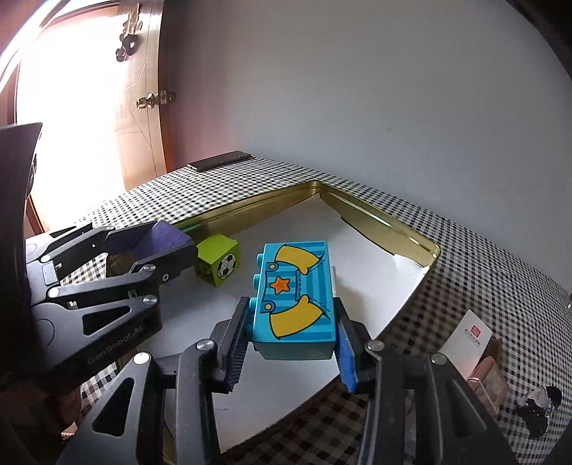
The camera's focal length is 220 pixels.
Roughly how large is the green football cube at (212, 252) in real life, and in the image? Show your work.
Physical span ≈ 4.1 cm
Edge pixels: (201, 241), (231, 272)
Apparent span = √((231 − 201)² + (272 − 241)²) = 43 px
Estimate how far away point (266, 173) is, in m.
0.45
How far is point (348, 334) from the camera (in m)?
0.08
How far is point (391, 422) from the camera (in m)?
0.04
